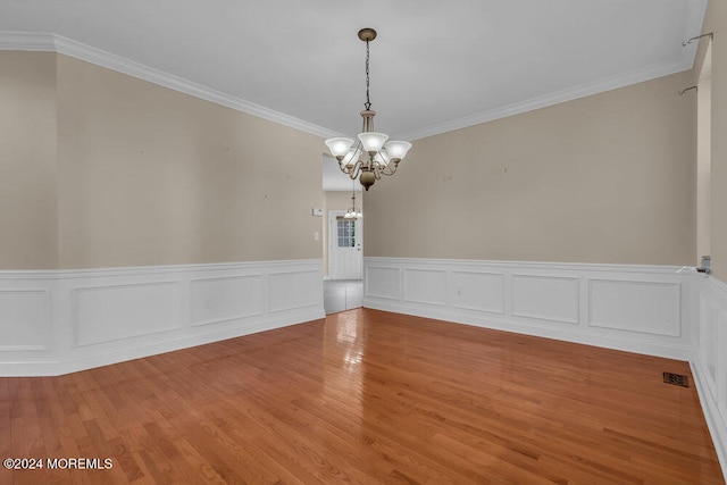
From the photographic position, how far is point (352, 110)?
4.64 meters

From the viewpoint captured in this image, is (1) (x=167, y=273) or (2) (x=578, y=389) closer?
(2) (x=578, y=389)

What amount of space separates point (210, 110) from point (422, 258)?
11.6 feet

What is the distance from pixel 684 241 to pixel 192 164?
5150 mm

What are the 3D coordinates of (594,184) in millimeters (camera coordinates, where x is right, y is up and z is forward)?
(2562, 642, 3881)

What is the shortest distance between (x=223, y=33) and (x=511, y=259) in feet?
13.2

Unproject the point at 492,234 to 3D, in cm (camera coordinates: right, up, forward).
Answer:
(175, 11, 474)

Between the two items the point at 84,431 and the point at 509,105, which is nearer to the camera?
the point at 84,431

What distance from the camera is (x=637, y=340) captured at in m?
3.59

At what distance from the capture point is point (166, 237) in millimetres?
3746

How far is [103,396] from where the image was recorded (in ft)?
8.61

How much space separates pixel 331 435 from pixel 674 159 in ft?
13.2

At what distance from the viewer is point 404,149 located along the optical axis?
2908 mm

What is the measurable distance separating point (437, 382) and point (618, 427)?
3.95 ft

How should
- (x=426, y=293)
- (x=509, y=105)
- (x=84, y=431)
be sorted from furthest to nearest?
(x=426, y=293) > (x=509, y=105) > (x=84, y=431)

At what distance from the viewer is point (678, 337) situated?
3.38m

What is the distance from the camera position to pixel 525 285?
441 cm

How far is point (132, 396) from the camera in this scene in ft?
8.63

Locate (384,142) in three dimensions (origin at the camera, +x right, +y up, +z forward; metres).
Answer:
(0.17, 0.80, 2.79)

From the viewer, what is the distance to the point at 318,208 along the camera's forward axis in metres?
5.39

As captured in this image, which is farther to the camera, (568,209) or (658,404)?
(568,209)

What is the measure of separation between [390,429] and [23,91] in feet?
13.4

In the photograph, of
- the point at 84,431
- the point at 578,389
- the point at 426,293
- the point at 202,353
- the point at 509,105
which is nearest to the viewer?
the point at 84,431
